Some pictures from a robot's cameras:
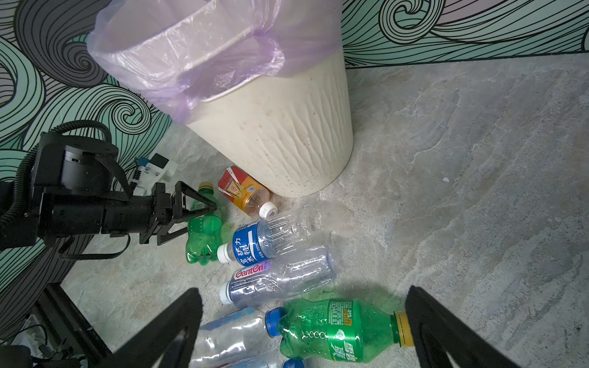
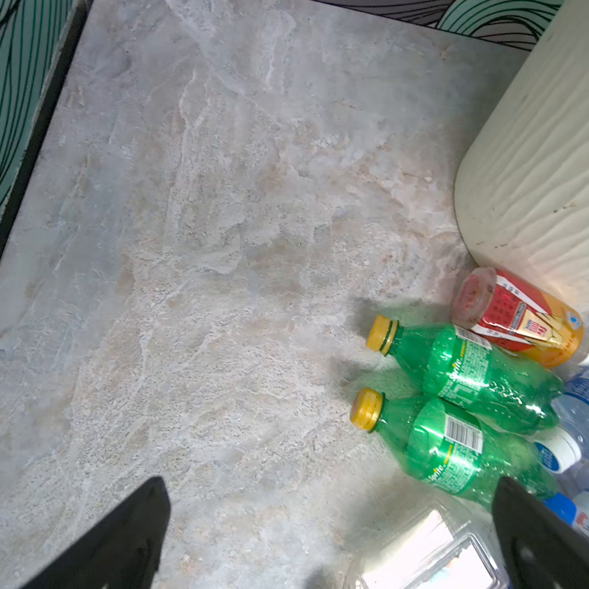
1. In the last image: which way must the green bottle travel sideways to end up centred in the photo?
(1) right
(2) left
2
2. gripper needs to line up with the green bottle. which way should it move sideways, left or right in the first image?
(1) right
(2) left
2
